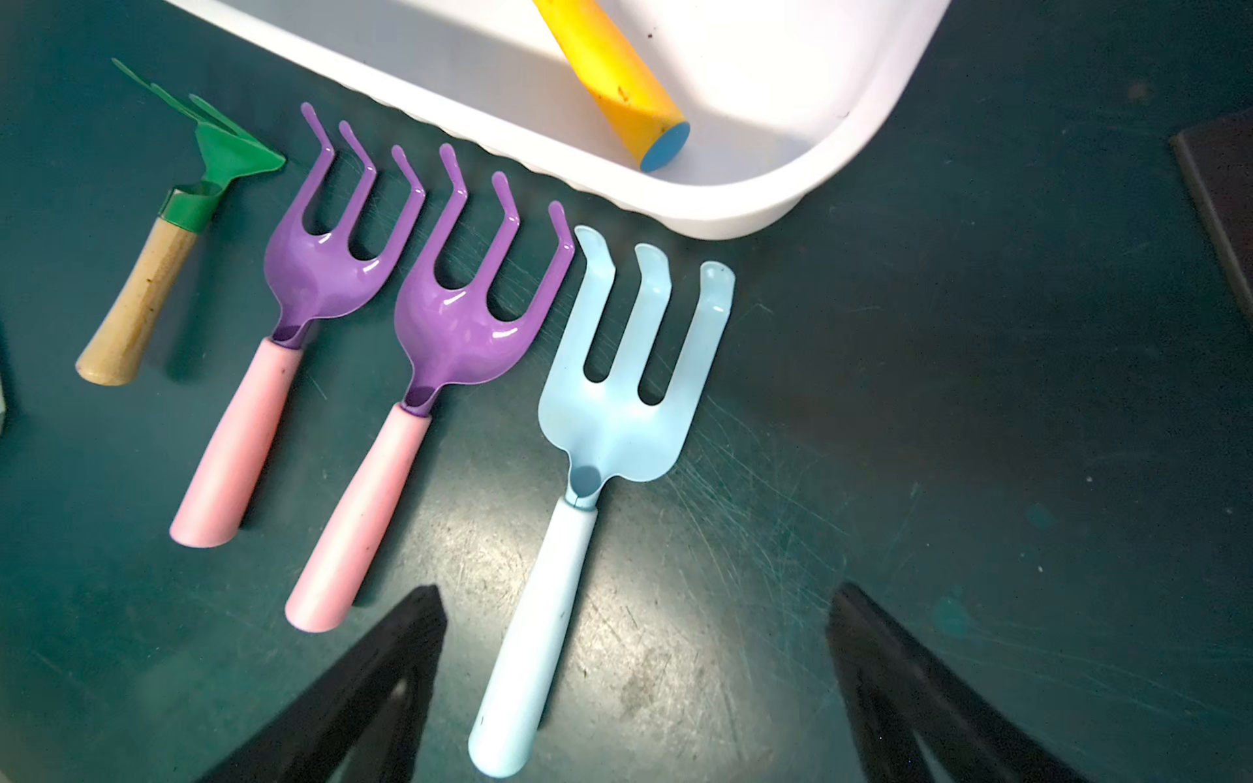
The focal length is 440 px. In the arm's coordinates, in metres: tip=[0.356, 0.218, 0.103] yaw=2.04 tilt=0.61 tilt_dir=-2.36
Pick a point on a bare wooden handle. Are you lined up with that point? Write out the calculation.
Bare wooden handle: pixel (111, 357)
Spot straight below the gripper: (674, 529)
Gap right in the image ≈ -0.298 m
Gap up in the image ≈ 0.073 m
Image right, in the arm's axes = (cos(yaw), sin(yaw)) = (cos(2.04), sin(2.04)) = (-0.452, 0.892)
Image up, in the arm's axes = (-sin(yaw), cos(yaw)) = (-0.892, -0.452)
Move = gap right × image right + gap up × image up = -0.298 × (-0.452, 0.892) + 0.073 × (-0.892, -0.452) = (0.070, -0.299) m
Target = tip + move = (0.356, 0.218) + (0.070, -0.299) = (0.426, -0.081) m
Distance to move = √(0.070² + (-0.299)²) = 0.307 m
Lined up (within 0.02 m)? 0.307 ≥ 0.02, so no
